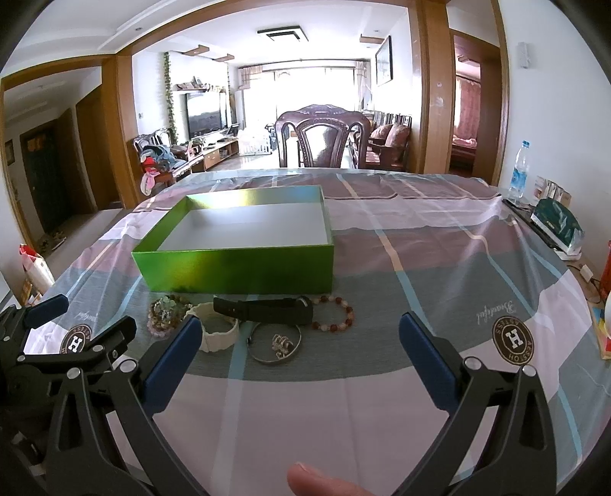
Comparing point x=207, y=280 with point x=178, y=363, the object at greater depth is point x=207, y=280.
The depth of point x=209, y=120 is 412.2 cm.
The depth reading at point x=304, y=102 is 505.1 cm.
